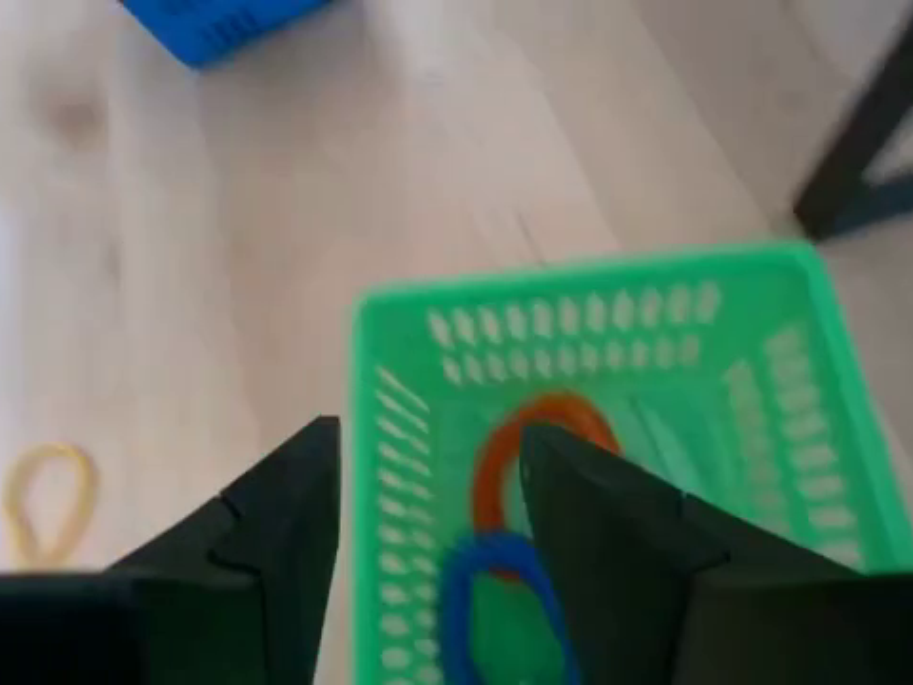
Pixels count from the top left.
Calculate the end-effector-frame translation, excluding approach, that aligns the gripper with the green basket at (763,332). A rough figure will do. Say it as you would aloud.
right by three inches and up by zero inches

Determine if the end effector, advanced 1 inch along its pointing direction, would still be short of the green basket at (763,332).
yes

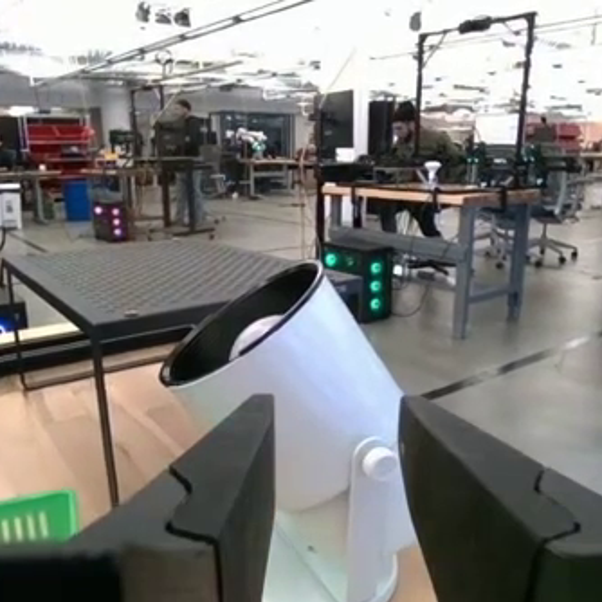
Calculate the end-effector-frame translation, excluding approach, that aligns the gripper with the white cup at (292,424). A rough figure will do. Say it as you would aloud.
left by zero inches and down by four inches

Determine if the end effector, advanced 2 inches along its pointing direction, would still be short of the white cup at (292,424).
yes

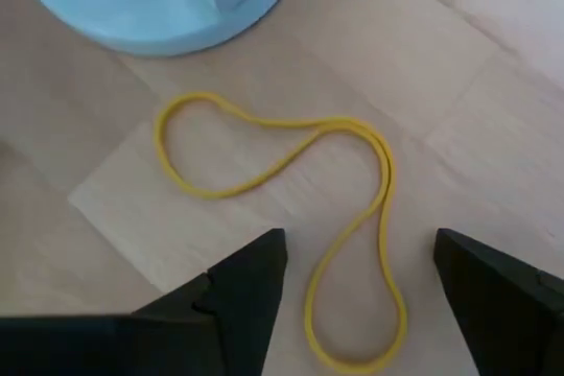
Calculate the end-effector-frame translation, excluding approach, that aligns the gripper with the white cup at (158,22). A rough figure will do. Say it as you would aloud.
left by three inches and up by three inches

Determine if the end effector, advanced 1.6 inches along its pointing direction, would still be short of the white cup at (158,22).
no

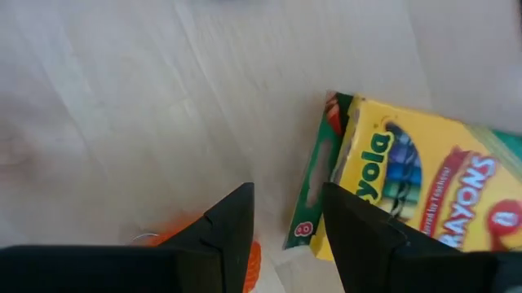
Calculate the end-effector-frame translation, excluding approach, that aligns the gripper with the crayon box at (416,191). A rough figure will do. Say it as you would aloud.
right by two inches and up by zero inches

